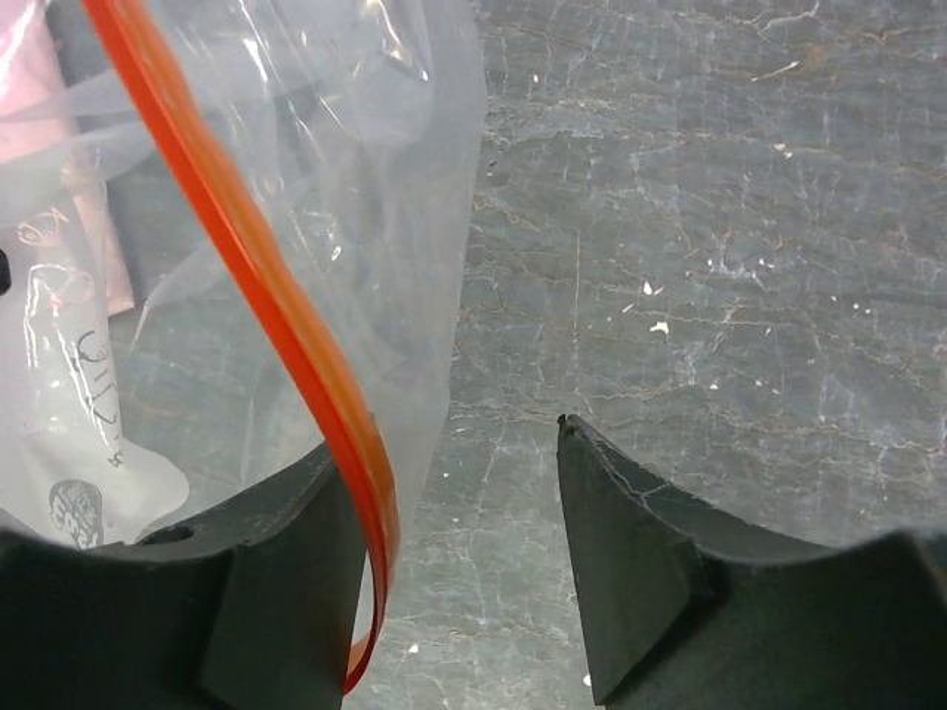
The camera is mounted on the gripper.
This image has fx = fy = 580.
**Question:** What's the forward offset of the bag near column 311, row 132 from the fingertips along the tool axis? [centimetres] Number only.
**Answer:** 26.5

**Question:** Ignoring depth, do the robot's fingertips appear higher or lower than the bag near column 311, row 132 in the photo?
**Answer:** lower

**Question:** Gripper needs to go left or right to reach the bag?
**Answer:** left

